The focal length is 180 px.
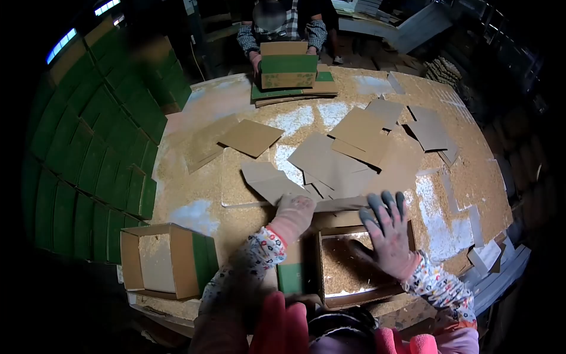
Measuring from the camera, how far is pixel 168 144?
2.885 ft

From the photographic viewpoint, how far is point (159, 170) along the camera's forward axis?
0.80 metres

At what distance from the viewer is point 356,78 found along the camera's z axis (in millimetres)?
994

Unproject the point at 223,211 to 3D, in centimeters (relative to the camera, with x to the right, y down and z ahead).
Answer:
(-22.2, 12.6, 64.5)

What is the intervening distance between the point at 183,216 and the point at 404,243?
2.562 feet

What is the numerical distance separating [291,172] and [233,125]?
0.39 meters

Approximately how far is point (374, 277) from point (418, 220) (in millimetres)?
374

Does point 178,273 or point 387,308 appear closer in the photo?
point 178,273

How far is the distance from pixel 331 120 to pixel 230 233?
67.8cm

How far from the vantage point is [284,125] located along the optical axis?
841mm

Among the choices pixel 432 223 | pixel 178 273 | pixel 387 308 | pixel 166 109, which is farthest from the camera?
pixel 166 109

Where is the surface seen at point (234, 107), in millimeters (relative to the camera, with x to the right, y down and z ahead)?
(-274, -388, 946)

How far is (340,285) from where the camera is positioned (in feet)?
1.41

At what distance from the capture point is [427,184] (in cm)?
68.0

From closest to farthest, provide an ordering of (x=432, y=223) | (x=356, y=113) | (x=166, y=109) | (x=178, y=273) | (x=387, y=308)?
1. (x=178, y=273)
2. (x=387, y=308)
3. (x=432, y=223)
4. (x=356, y=113)
5. (x=166, y=109)

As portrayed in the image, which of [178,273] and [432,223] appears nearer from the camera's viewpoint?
[178,273]

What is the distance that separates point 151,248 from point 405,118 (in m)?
1.22

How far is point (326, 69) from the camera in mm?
967

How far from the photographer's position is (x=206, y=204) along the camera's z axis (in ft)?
2.30

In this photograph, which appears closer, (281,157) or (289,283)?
(289,283)

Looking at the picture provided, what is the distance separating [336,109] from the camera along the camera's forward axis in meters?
0.88

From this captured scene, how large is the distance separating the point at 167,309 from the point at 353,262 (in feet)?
2.78

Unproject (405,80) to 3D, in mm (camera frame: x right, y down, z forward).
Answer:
(817, -676, 917)
